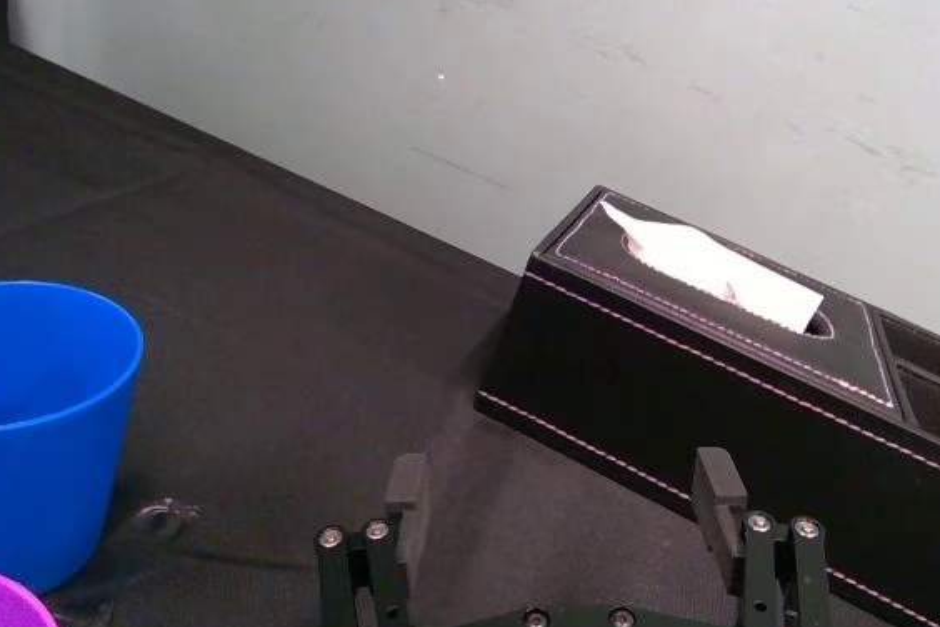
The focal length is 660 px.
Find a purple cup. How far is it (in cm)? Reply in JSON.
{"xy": [15, 619], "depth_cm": 12.9}
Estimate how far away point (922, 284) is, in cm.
62.6
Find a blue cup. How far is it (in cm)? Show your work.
Pixel: (59, 344)
Edges: (61, 285), (61, 582)
Apparent span = 582 - 285 = 297 px
Physical span: about 9.2 cm
Depth = focal length * physical span / apparent span = 660 * 9.2 / 297 = 20.4 cm
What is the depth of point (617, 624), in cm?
11.9
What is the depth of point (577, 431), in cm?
32.1
